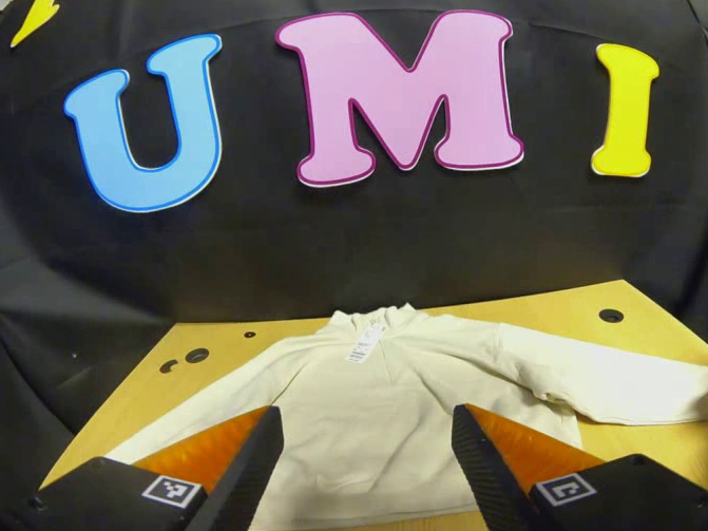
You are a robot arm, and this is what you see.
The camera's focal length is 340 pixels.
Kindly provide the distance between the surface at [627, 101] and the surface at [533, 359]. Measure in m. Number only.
0.533
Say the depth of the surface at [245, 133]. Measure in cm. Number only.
46.4
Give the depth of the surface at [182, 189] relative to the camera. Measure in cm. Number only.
50.2
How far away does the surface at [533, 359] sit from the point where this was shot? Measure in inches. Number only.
15.6
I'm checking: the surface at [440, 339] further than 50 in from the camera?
nope
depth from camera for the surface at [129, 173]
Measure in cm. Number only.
48.3
